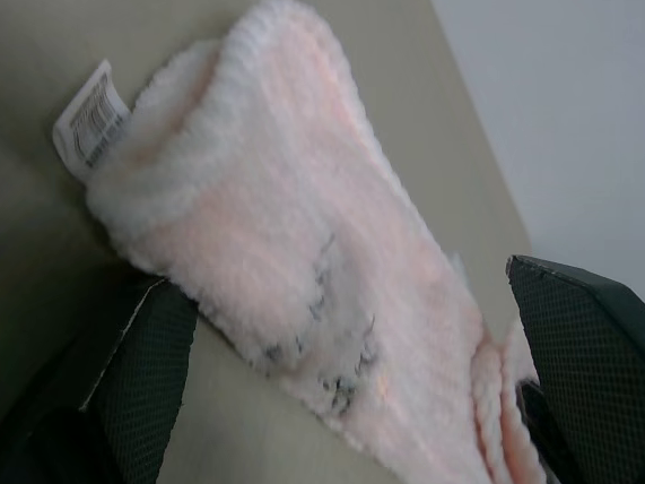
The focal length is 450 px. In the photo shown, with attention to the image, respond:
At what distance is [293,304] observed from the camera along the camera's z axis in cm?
10.2

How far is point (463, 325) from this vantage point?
21.4 centimetres

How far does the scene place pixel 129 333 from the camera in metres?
0.067

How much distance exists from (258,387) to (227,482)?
22 mm

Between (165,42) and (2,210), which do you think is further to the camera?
(165,42)

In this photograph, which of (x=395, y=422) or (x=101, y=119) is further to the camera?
(x=395, y=422)

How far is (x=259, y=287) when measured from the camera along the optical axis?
0.303ft

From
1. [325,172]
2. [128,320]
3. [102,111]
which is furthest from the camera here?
[325,172]

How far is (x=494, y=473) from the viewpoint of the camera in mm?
196

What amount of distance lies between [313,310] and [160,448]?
4.6 centimetres

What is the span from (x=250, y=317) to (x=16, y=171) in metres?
0.051

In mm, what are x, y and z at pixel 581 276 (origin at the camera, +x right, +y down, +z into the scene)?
(47, 6, 81)

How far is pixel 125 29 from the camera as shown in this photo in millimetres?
101

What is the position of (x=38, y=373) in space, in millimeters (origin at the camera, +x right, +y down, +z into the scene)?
(-39, 18, 61)

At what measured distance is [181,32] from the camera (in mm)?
115

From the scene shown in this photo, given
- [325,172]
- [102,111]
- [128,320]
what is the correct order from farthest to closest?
[325,172] > [102,111] > [128,320]

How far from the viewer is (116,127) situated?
0.090 m

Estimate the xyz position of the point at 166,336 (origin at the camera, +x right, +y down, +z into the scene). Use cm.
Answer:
(-2.7, 1.6, 7.7)

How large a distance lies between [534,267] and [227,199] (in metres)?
0.064

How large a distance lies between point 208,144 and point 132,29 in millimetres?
42

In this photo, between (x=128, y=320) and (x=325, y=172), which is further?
(x=325, y=172)

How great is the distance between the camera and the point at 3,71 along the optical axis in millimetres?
79
